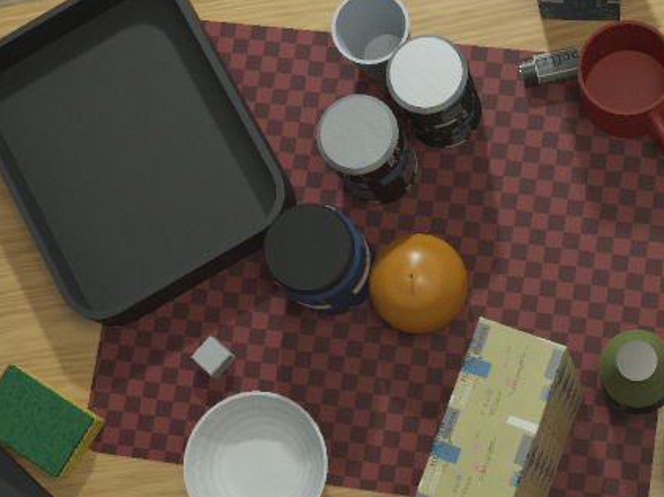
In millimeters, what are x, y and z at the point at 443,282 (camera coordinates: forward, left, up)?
(1273, -90, -28)

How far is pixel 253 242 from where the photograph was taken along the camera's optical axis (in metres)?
1.352

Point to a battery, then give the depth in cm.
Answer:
[550, 66], 133.5 cm

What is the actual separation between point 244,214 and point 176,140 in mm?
93

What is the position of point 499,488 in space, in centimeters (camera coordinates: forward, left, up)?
(100.3, -10.7, -15.3)

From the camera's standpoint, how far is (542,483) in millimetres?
1195

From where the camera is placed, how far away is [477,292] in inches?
52.62

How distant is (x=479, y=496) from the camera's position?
1.004 m

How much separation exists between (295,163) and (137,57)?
7.05 inches

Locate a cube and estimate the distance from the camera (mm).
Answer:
[214, 358], 1345 mm

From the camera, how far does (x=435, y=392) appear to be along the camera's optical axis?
132.8cm

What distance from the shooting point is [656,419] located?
1.289 m

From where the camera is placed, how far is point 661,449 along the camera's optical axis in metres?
1.284

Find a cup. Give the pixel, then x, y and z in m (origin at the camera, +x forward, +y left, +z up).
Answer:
(371, 30), at (1.378, -0.034, 0.190)

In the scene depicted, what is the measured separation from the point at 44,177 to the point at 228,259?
19.4cm

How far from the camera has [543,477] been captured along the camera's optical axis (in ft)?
3.903
